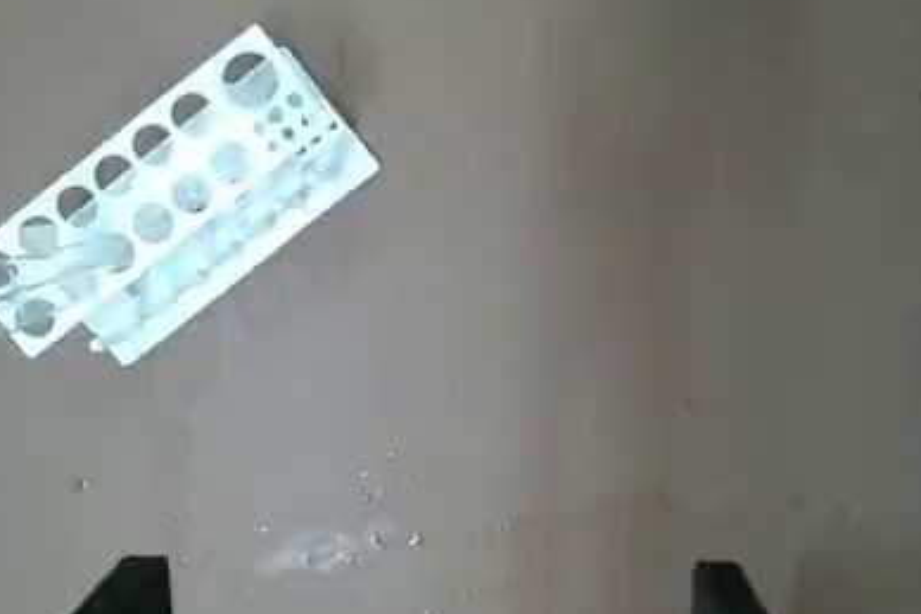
Check: the white perforated rack near (210, 181) lies to the left of the end effector?
yes
What is the depth value of the white perforated rack near (210, 181) (cm)?
~51.6 centimetres
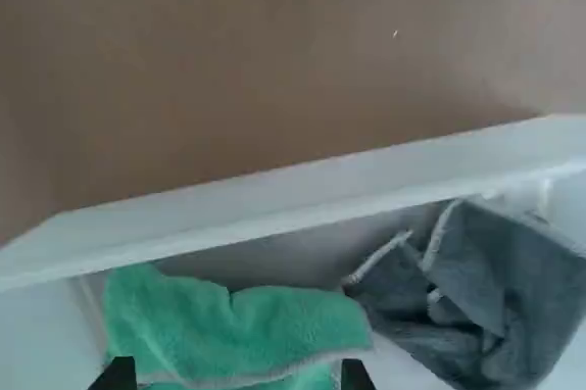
Check: the dark grey cloth near (487, 307) lies to the left of the end effector?
no
What is the depth value of the green cloth near (231, 361) (cm)?
~19.6 centimetres
